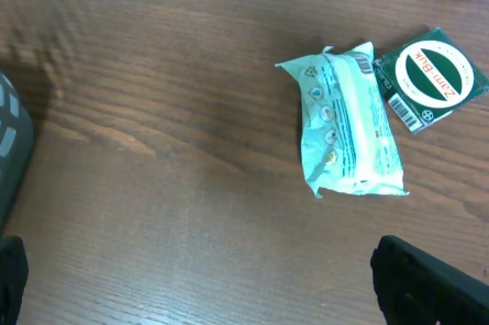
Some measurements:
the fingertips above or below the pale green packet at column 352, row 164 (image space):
below
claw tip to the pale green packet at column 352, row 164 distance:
19 cm
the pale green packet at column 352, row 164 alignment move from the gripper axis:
right 11 cm; down 6 cm
